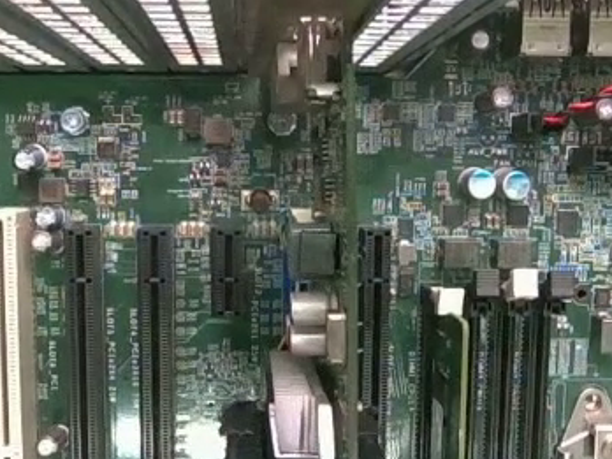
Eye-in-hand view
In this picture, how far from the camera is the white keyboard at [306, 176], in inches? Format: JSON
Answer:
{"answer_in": null}
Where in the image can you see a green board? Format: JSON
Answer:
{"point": [157, 146]}
